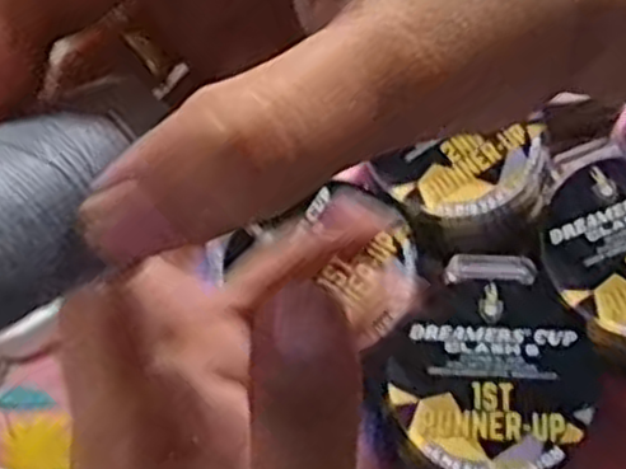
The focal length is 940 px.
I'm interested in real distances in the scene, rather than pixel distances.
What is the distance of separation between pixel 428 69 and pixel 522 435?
0.224 metres

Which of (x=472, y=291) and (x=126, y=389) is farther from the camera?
(x=472, y=291)

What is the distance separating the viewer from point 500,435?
33.6 cm

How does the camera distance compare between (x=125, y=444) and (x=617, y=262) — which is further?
(x=617, y=262)

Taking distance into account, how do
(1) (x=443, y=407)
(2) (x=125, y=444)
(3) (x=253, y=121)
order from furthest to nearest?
1. (1) (x=443, y=407)
2. (2) (x=125, y=444)
3. (3) (x=253, y=121)

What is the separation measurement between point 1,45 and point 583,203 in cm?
27.5

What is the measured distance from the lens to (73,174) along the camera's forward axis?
0.462 feet

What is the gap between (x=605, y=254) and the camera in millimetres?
359

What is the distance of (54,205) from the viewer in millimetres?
139

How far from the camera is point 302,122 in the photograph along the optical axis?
134mm

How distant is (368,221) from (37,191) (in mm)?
100

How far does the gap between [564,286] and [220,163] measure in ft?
0.820

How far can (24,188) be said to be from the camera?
0.136 m

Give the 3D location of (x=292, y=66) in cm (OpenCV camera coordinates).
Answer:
(-0.3, -2.5, 13.8)

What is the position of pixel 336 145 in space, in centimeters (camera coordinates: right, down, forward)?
(0.3, -1.3, 13.7)

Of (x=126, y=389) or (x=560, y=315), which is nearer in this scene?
(x=126, y=389)

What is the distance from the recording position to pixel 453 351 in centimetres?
35.1

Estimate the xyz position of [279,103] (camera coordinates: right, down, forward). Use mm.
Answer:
(-5, -19, 133)

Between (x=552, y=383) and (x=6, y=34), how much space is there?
0.255m

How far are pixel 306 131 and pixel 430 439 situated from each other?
8.89 inches

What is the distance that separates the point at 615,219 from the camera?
0.365m

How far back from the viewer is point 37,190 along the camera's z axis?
137 mm

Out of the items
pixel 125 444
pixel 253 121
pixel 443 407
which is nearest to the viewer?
pixel 253 121
